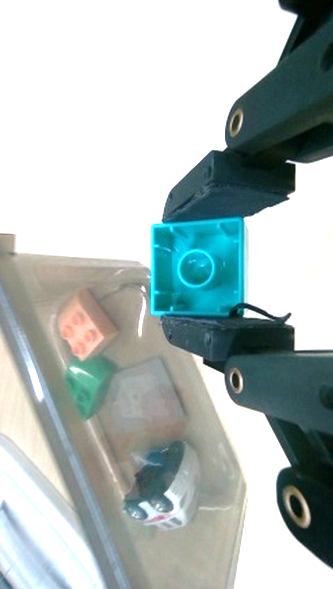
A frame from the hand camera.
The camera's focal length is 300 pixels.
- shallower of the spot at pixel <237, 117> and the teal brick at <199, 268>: spot at pixel <237, 117>
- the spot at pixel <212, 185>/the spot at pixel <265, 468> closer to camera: spot at pixel <212, 185>
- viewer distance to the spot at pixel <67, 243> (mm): 255
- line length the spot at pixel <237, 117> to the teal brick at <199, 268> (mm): 48
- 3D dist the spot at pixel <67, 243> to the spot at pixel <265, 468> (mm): 227
